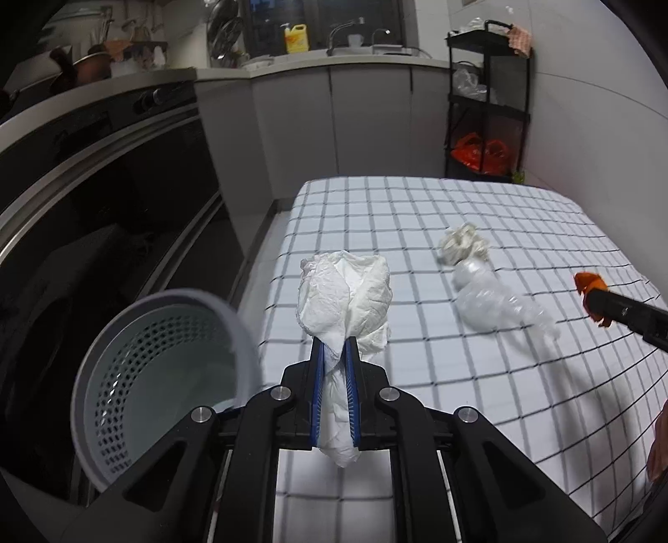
Looking at this photo, is the surface at (217, 197) or the surface at (309, 484) farther from where the picture was taken?
Answer: It's the surface at (217, 197).
Estimate depth: the surface at (394, 364). A rough figure will do.
Answer: About 0.21 meters from the camera.
Would the surface at (250, 277) be farther from the viewpoint than the surface at (368, 313)?
Answer: yep
Need depth of the surface at (324, 72) from the camera. A rough figure will do.
Answer: The camera is 0.83 meters from the surface at (324, 72).
If I'm looking through this camera, how far away is the surface at (481, 359)? A rough figure will do.
Answer: Roughly 0.20 meters from the viewpoint.
Could you work out the distance between the surface at (324, 72) and the surface at (217, 197)? A rough figure will do.
Answer: I get 0.72 meters.
